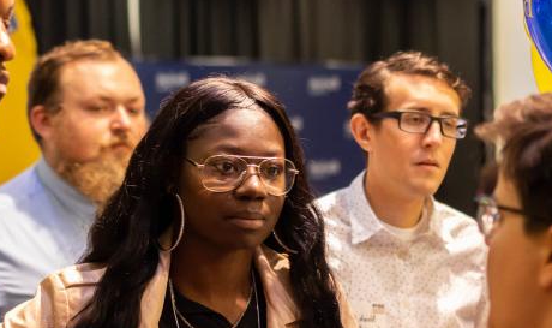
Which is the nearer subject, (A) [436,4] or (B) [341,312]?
(B) [341,312]

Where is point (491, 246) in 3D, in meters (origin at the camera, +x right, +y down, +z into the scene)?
(0.27, 0.10, 1.46)

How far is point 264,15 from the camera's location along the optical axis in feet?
25.3

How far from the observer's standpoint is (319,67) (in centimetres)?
695

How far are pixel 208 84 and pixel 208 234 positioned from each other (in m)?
0.30

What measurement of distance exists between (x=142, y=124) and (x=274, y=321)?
1.70 metres

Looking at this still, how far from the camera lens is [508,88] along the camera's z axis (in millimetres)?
5117

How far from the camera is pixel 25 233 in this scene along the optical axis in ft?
11.4

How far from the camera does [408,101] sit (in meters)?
3.24

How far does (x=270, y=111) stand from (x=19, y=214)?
1.47 metres

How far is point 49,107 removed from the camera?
3733 mm

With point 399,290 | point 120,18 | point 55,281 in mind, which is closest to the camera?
point 55,281

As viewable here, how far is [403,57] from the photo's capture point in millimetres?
3371

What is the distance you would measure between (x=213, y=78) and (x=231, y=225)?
0.34 metres

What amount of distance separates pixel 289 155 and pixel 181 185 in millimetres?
233

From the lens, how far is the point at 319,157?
680 cm

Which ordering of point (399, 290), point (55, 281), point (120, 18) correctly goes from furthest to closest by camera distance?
point (120, 18), point (399, 290), point (55, 281)

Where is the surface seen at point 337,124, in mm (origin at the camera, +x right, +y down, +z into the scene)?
(362, -232, 6863)

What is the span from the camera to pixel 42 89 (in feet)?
12.4

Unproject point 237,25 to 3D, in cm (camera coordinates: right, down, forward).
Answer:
(-26, -91, 768)

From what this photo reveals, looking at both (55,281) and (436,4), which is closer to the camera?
(55,281)

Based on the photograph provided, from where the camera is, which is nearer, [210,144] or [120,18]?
[210,144]

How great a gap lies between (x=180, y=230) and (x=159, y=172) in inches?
4.7
